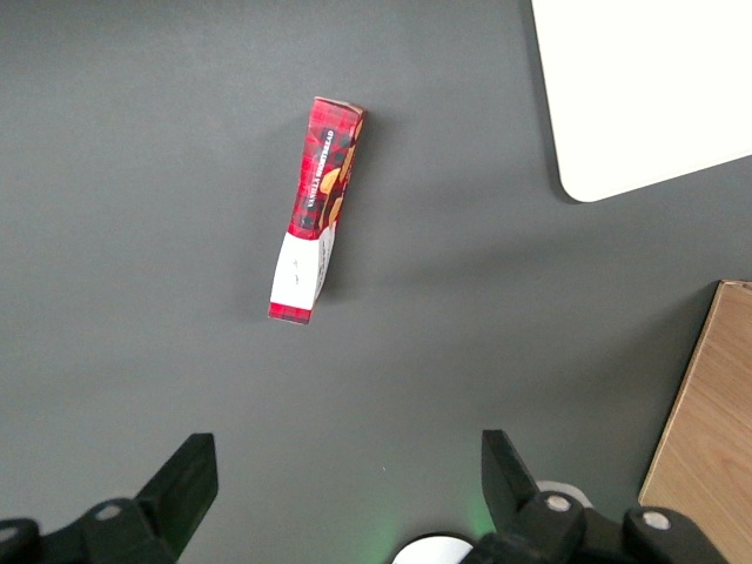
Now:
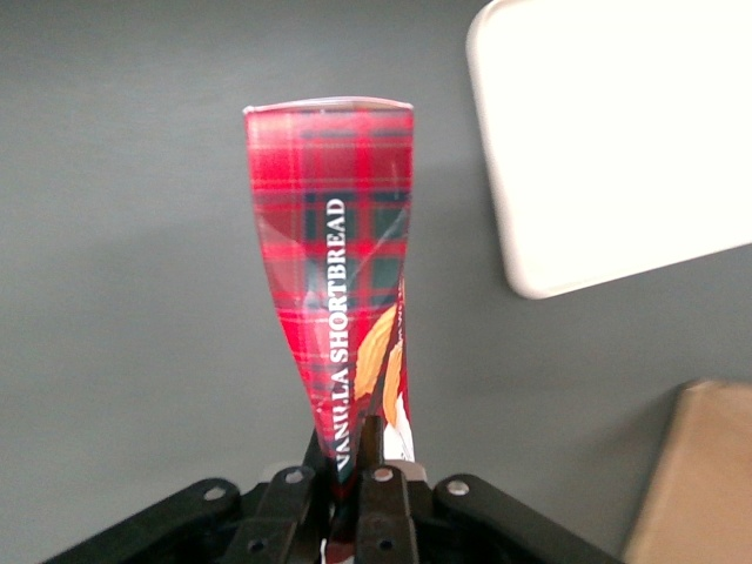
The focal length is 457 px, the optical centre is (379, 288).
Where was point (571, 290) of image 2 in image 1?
[615, 196]
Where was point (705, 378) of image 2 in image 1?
[736, 277]
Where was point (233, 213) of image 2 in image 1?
hidden
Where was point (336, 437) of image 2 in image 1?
moved
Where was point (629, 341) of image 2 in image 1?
[666, 242]
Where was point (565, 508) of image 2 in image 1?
[606, 394]
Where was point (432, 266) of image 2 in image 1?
[494, 176]
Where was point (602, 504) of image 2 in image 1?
[639, 392]
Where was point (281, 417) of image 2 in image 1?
[366, 309]
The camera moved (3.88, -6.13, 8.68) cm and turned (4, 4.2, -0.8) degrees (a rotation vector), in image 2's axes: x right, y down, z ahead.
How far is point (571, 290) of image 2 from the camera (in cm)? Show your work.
Match in image 1: (615, 196)
Lens distortion: small
Without the rotation = (615, 196) rotated by (-4, -4.2, 0.8) degrees = (573, 234)
Shift in y = 234 - 290 = -56 px
Pixels from centre = 234 - 288 = -54 px
Depth = (focal length * move down - pixels from centre * move ahead) / shift = (457 * (-6.13) - (-54) * 8.68) / (-56) = (-2801.41 - (-468.72)) / (-56) = -2332.69 / (-56) = 41.7 cm
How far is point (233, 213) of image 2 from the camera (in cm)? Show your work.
Match in image 1: hidden, so can't triangulate
Depth: about 36.7 cm
